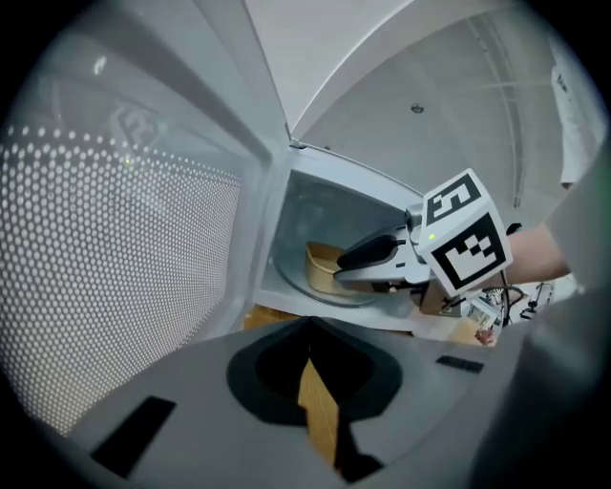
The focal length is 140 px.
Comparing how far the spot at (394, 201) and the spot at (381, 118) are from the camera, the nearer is the spot at (394, 201).
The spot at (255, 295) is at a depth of 8.1 inches.
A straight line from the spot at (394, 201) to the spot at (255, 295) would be 9.5 inches long.
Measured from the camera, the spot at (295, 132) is 81.1 inches away.
